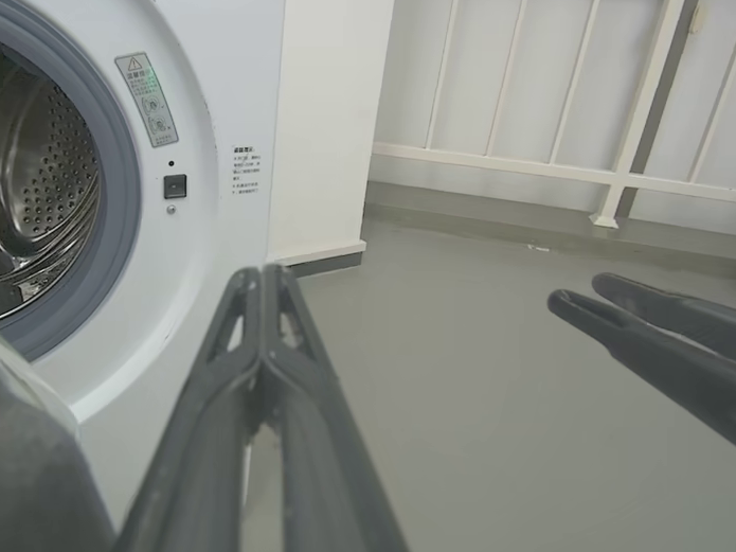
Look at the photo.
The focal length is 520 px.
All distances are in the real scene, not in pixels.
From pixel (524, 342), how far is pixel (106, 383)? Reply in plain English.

The distance is about 992 millimetres.

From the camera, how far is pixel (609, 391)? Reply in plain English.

Looks like 1152 millimetres.

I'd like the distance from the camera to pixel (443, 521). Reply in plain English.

786 millimetres.

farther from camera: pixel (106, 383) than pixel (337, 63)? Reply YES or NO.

NO

